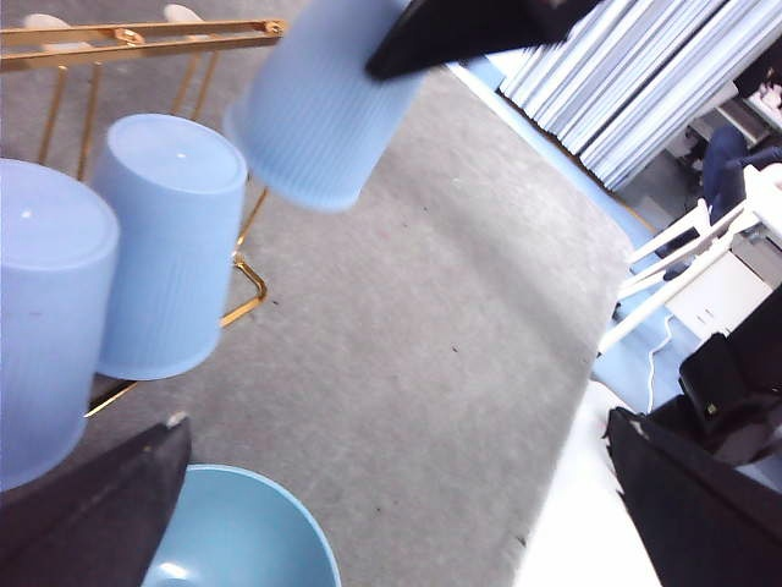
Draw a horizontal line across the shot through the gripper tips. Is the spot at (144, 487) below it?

yes

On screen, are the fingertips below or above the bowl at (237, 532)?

above

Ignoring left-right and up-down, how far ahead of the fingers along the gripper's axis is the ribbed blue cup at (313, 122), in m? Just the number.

0.102

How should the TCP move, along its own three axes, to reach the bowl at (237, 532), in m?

left 0.080, down 0.134, forward 0.110

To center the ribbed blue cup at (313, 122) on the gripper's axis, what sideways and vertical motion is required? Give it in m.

left 0.032, up 0.059

